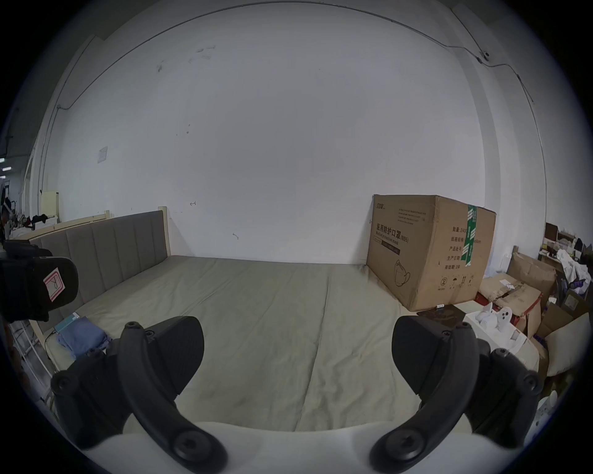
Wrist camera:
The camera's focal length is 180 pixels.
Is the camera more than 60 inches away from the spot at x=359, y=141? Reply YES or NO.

NO

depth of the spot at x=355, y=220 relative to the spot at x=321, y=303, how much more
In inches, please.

17.1

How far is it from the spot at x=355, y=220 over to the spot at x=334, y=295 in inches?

22.5

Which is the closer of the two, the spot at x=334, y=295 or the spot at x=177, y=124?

spot at x=334, y=295

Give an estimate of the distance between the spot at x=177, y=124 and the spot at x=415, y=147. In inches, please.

71.0

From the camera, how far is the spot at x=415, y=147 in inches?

39.2

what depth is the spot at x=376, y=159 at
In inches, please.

40.5

